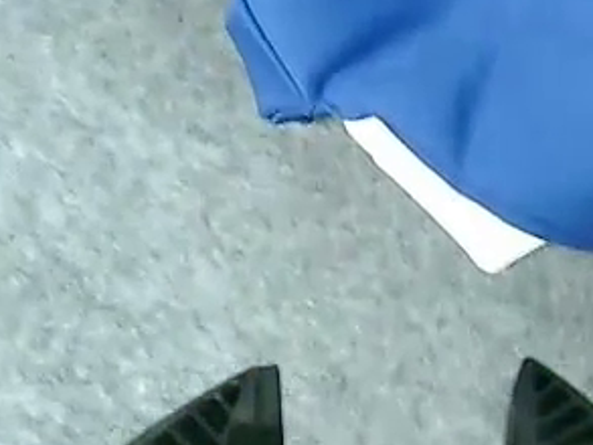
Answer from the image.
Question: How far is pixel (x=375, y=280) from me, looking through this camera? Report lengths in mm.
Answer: 265 mm

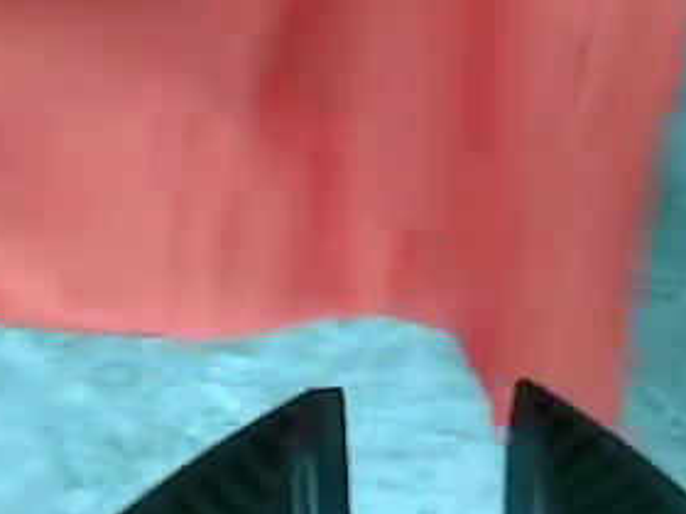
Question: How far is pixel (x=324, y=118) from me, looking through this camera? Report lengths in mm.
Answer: 183 mm

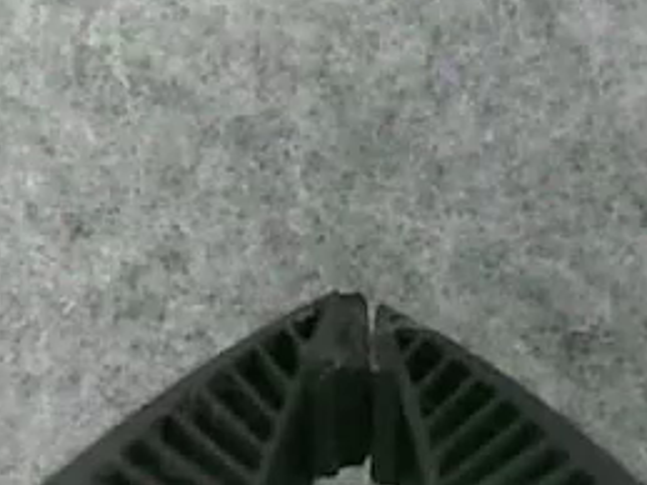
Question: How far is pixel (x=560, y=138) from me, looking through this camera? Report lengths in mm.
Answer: 135 mm

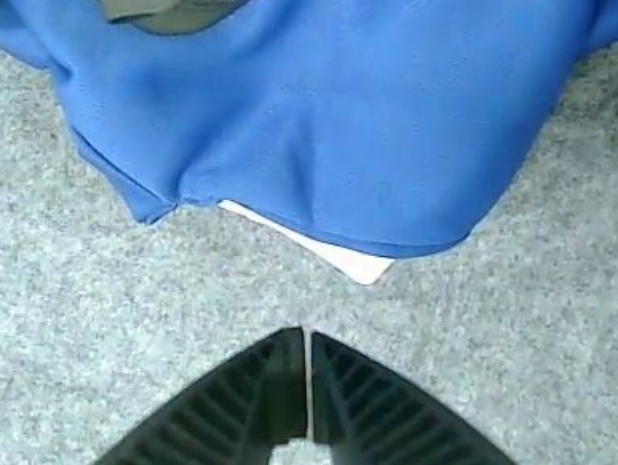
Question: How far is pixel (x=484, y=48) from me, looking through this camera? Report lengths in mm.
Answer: 183 mm

